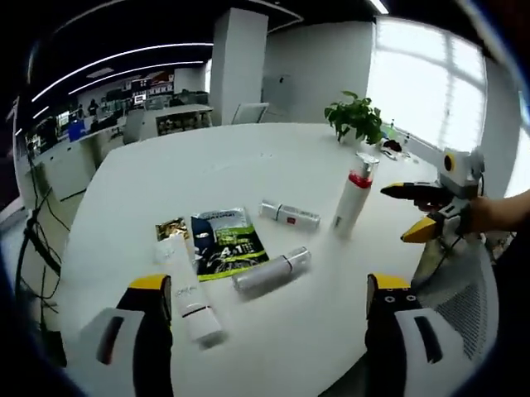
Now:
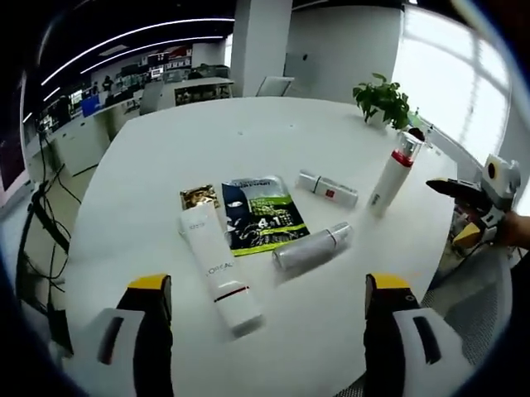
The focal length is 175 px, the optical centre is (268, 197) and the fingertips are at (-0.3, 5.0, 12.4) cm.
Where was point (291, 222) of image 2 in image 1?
[252, 249]
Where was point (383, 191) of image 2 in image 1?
[344, 213]
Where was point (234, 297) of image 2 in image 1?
[197, 314]
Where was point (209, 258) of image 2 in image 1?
[178, 282]
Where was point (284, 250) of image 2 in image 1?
[242, 276]
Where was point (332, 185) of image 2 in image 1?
[293, 213]
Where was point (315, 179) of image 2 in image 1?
[276, 208]
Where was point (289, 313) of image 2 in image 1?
[249, 329]
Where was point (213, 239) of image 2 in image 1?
[182, 266]
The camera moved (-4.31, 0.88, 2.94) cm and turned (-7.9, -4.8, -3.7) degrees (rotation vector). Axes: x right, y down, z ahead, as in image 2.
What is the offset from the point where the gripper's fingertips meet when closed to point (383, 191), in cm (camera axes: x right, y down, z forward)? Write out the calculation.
Match in image 1: (344, 213)
Lens distortion: too large to triangulate
Depth by eye ≈ 26.9 cm
Right of the camera ≈ 20.7 cm
Down from the camera ≈ -1.2 cm
Offset = (right, down, depth) - fingertips = (20.7, -1.2, 26.9) - (-0.3, 5.0, 12.4) = (21.0, -6.2, 14.5) cm
Would closing now pinch that exact spot? no
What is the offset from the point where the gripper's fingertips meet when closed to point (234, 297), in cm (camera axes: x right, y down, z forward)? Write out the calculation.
Match in image 1: (197, 314)
Lens distortion: too large to triangulate
Depth by eye ≈ 15.6 cm
Right of the camera ≈ -3.5 cm
Down from the camera ≈ 10.2 cm
Offset = (right, down, depth) - fingertips = (-3.5, 10.2, 15.6) - (-0.3, 5.0, 12.4) = (-3.2, 5.2, 3.2) cm
Would closing now pinch that exact spot? no
